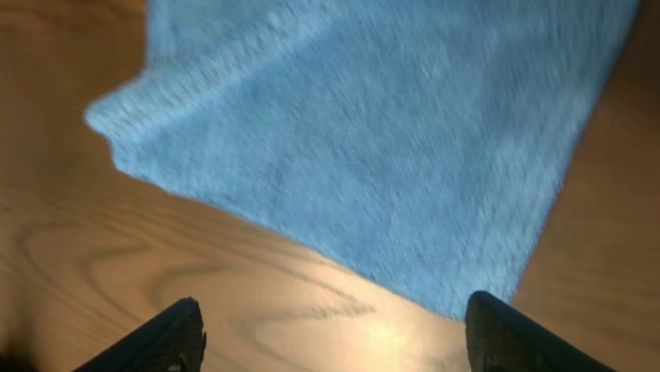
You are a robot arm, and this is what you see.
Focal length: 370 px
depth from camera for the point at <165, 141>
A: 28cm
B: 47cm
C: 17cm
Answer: A
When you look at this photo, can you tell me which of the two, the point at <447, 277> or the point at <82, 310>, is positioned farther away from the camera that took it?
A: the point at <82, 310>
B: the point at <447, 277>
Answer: A
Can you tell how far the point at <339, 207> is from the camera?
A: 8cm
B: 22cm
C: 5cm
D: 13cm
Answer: B
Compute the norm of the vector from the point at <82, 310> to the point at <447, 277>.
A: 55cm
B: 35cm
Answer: B
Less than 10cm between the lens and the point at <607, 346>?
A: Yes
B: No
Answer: B
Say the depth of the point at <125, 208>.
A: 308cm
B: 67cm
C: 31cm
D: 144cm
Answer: C
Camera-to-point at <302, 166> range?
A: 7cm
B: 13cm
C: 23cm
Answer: C
